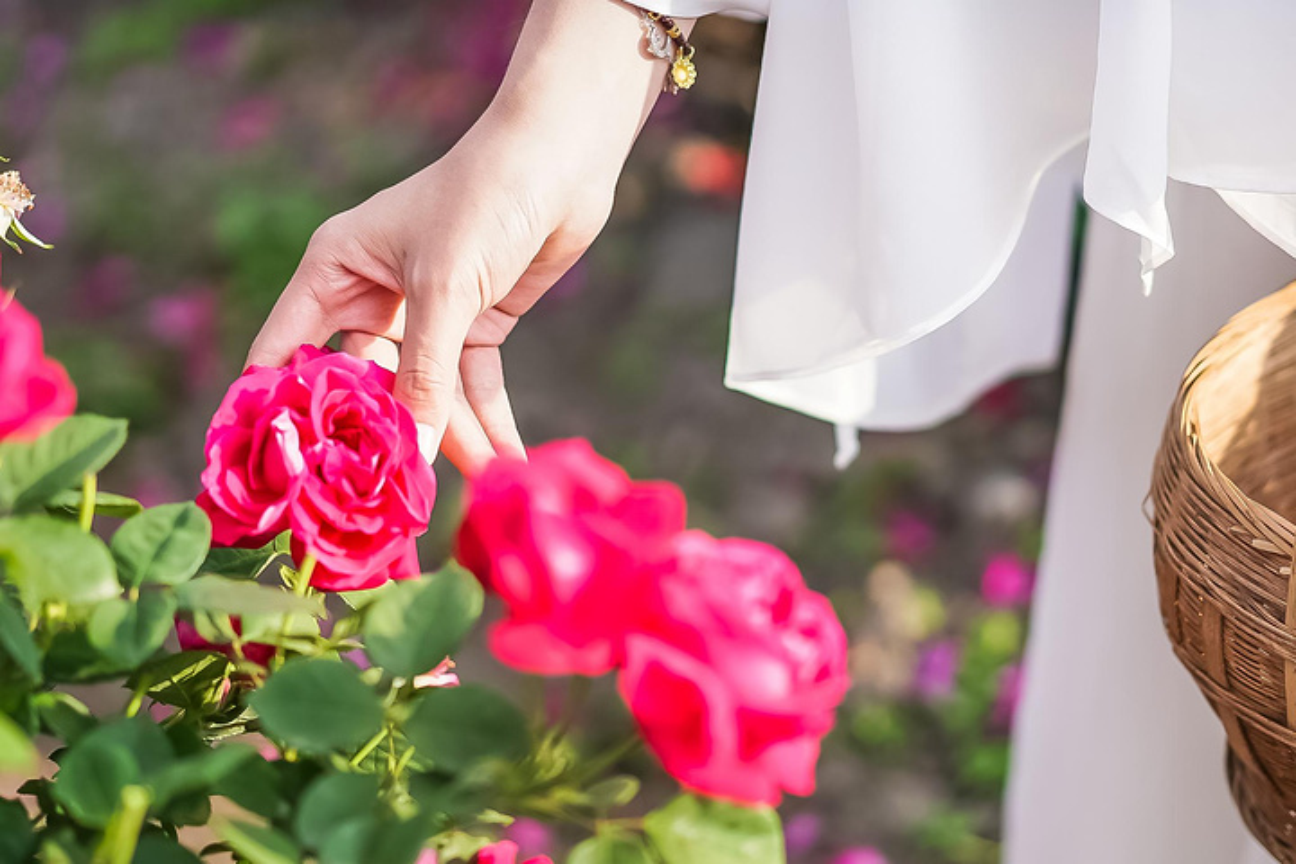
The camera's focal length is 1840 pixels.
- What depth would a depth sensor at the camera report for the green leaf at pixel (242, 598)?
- 61.9cm
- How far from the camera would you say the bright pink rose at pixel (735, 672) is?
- 56.9cm
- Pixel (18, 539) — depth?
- 59.3cm
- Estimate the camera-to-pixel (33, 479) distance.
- 62.3cm
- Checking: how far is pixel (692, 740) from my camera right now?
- 57.1cm
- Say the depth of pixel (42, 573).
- 59.7cm
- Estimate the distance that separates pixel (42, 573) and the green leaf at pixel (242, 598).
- 6.5cm
